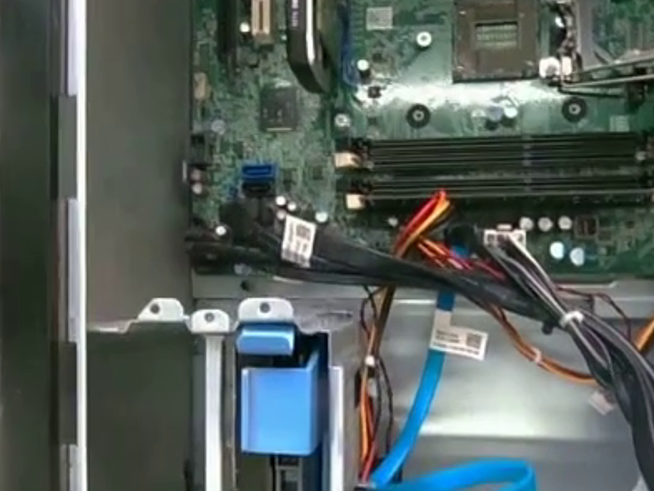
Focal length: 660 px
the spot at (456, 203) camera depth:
322 millimetres
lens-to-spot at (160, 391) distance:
312 millimetres
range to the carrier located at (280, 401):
199 millimetres
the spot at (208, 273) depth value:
352 millimetres
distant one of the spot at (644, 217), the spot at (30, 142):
The spot at (644, 217)
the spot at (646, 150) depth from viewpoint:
312 millimetres
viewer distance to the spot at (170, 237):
316 millimetres
